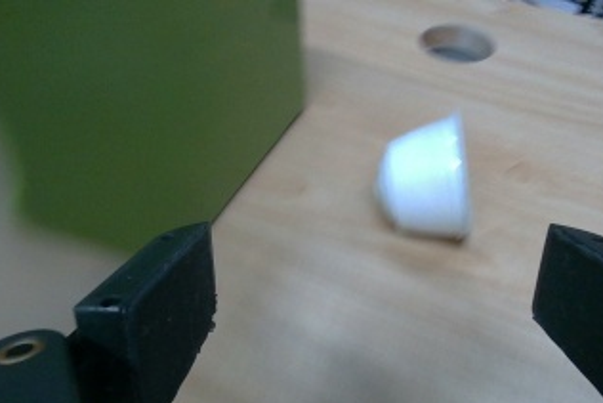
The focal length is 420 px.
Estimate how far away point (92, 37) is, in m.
0.099
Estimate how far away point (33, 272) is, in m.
0.111
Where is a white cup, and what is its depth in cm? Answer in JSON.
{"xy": [424, 188], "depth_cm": 16.2}
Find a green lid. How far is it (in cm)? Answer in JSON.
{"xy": [147, 106], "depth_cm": 12.4}
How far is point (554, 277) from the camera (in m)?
0.087
